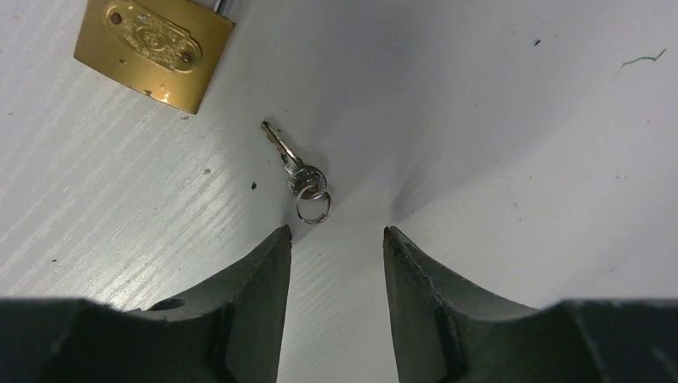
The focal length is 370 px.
What depth does the camera see the small padlock located at x=154, y=44 at (centimetres)? Just the number. Answer: 10.4
I'm checking: pixel x=136, y=22 further than 4 cm from the camera? Answer: yes
What's the z-distance of the key located at x=285, y=158 from the camera (centimetres)? Just the number. Answer: 13.8
Report the depth value at pixel x=651, y=26. [centimetres] Just the number. Answer: 13.6
Does pixel x=268, y=253 lie farther from the camera than pixel x=213, y=157? Answer: no
